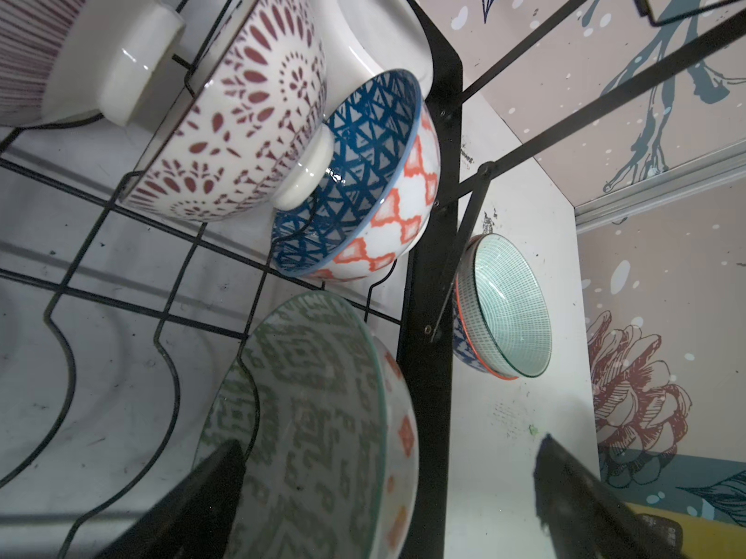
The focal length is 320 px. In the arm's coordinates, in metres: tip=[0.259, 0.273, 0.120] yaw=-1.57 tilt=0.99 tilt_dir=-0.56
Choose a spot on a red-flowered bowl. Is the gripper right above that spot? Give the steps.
Red-flowered bowl: pixel (235, 121)
Where the gripper would land: (387, 455)
Gap right in the picture: about -0.052 m
Gap up in the picture: about 0.095 m
Picture right, in the arm's axes = (cos(yaw), sin(yaw)) = (cos(-1.57), sin(-1.57)) = (0.001, -1.000)
Picture up, in the arm's axes = (-sin(yaw), cos(yaw)) = (1.000, 0.001)
Move = gap right * picture right + gap up * picture up = -0.052 * (0.001, -1.000) + 0.095 * (1.000, 0.001) = (0.095, 0.052) m
Target = tip + move = (0.259, 0.273) + (0.095, 0.052) = (0.354, 0.325) m
Distance to move = sqrt(0.095^2 + 0.052^2) = 0.108 m
Lined up (within 0.02 m)? 0.108 >= 0.02, so no
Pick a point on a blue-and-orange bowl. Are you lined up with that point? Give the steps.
Blue-and-orange bowl: pixel (370, 169)
Where the gripper would land: (387, 455)
Gap right in the picture: about 0.041 m (as if seen from straight overhead; perspective puts the point's pixel left of the landing spot)
Gap up in the picture: about 0.149 m
Picture right, in the arm's axes = (cos(yaw), sin(yaw)) = (cos(-1.57), sin(-1.57)) = (0.001, -1.000)
Picture up, in the arm's axes = (-sin(yaw), cos(yaw)) = (1.000, 0.001)
Move = gap right * picture right + gap up * picture up = 0.041 * (0.001, -1.000) + 0.149 * (1.000, 0.001) = (0.149, -0.041) m
Target = tip + move = (0.259, 0.273) + (0.149, -0.041) = (0.408, 0.232) m
Distance to move = sqrt(0.149^2 + (-0.041)^2) = 0.155 m
Lined up (within 0.02 m)? 0.155 >= 0.02, so no
